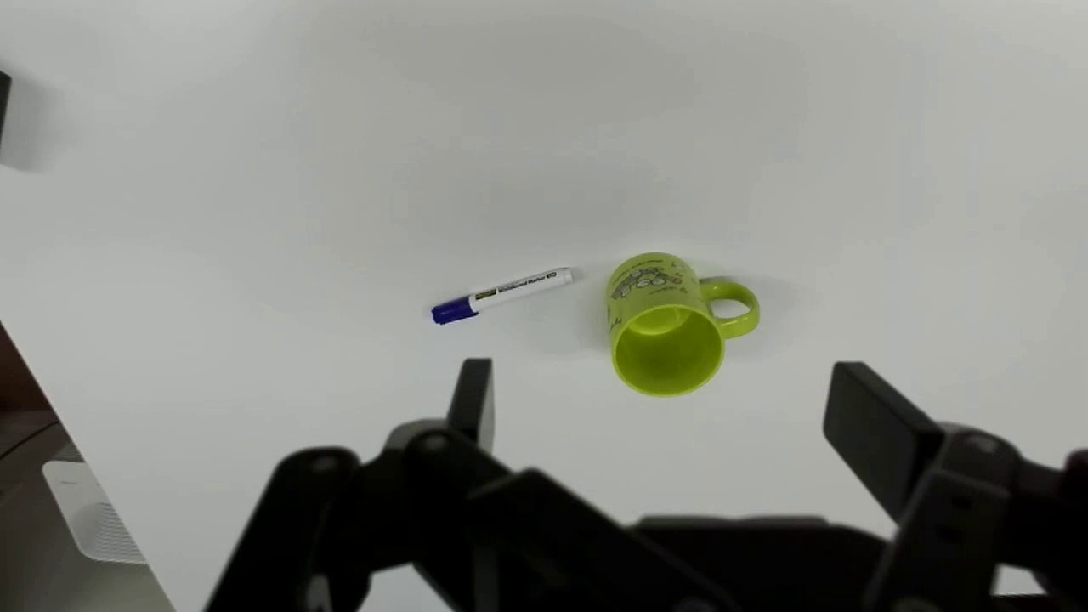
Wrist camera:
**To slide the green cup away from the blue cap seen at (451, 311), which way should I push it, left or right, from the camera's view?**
right

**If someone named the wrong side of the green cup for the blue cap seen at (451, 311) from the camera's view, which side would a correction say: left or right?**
left

